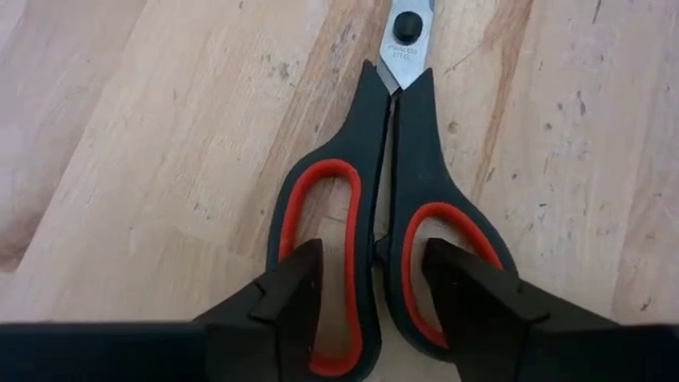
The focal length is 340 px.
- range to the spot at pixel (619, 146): 10 centimeters
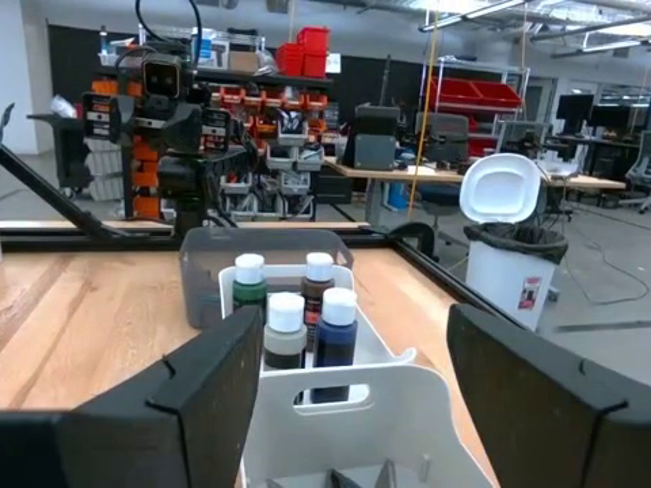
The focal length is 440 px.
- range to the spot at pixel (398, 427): 30 centimeters
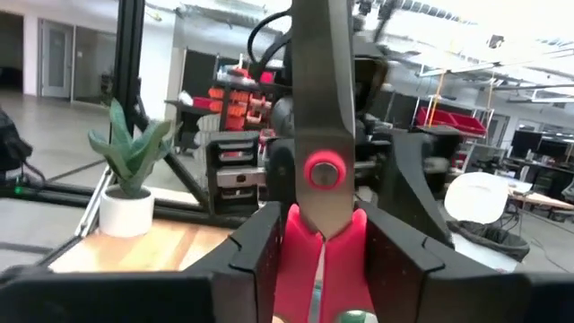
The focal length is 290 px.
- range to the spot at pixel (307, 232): 9 centimeters
